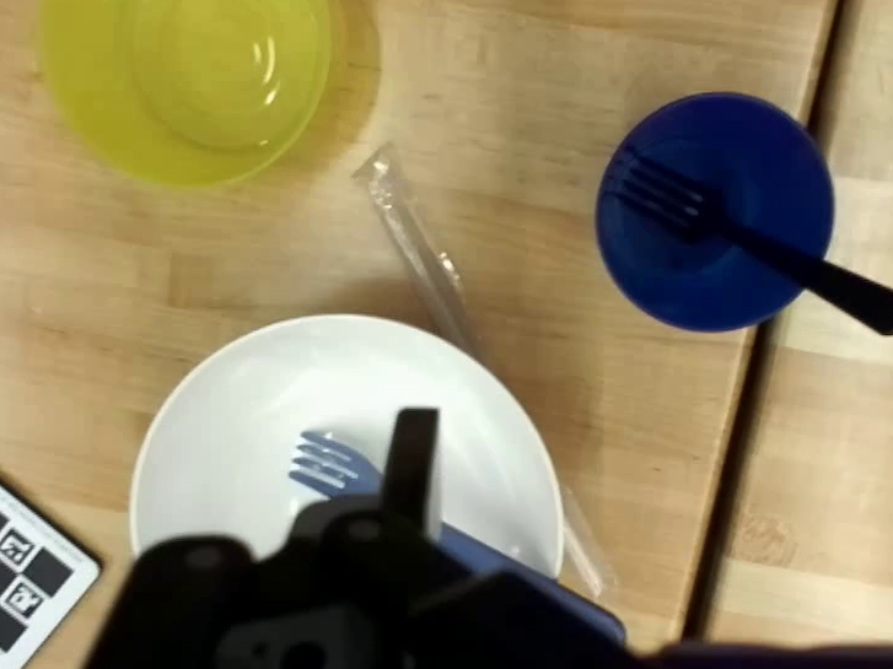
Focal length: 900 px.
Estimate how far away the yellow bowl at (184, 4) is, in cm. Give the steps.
Physical size ≈ 11.6 cm
Opposite edges: (39, 49), (331, 49)
Apparent size = 331 − 39 = 292 px
Depth = focal length × physical size / apparent size = 900 × 11.6 / 292 = 35.8 cm
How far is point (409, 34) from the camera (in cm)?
39.7
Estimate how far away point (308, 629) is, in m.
0.112
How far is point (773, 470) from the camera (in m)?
0.426
